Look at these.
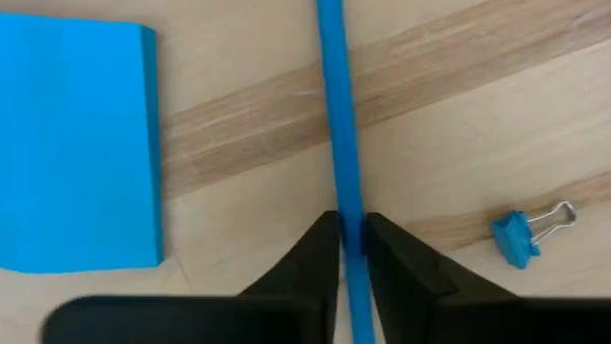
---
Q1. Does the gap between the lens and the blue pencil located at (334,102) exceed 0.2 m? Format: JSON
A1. {"result": false}

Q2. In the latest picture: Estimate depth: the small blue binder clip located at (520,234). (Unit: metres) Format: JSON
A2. {"result_m": 0.097}

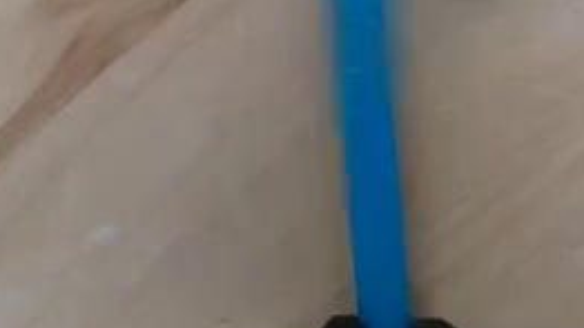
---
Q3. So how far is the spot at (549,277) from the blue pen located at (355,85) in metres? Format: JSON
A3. {"result_m": 0.041}

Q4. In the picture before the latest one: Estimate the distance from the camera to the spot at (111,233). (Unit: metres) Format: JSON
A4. {"result_m": 0.108}

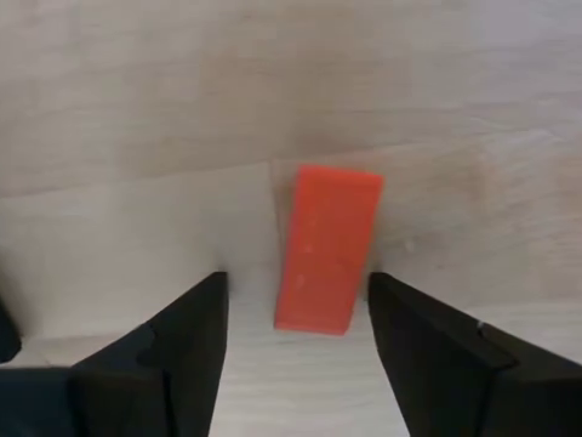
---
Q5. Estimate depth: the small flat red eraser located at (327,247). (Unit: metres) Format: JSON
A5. {"result_m": 0.089}

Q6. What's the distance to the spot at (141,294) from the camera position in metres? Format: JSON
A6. {"result_m": 0.094}

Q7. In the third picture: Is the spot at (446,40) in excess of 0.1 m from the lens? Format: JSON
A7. {"result": false}

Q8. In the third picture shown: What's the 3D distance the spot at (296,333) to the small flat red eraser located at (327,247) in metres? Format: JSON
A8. {"result_m": 0.026}

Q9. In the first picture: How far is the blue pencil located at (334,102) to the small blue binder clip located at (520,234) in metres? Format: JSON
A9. {"result_m": 0.067}

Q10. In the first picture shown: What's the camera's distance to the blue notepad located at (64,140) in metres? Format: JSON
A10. {"result_m": 0.102}

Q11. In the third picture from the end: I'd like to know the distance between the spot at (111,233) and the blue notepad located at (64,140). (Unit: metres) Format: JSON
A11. {"result_m": 0.031}

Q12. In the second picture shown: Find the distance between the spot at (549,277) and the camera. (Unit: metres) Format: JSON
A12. {"result_m": 0.105}

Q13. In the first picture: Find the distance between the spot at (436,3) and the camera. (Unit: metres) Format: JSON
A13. {"result_m": 0.090}

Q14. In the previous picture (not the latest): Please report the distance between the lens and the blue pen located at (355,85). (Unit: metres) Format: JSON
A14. {"result_m": 0.100}

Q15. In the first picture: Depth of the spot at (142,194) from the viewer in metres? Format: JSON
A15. {"result_m": 0.106}

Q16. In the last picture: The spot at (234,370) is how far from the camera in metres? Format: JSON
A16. {"result_m": 0.104}

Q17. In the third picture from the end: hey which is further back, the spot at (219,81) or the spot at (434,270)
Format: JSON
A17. {"result": "spot at (219,81)"}

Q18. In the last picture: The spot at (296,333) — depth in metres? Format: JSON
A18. {"result_m": 0.100}

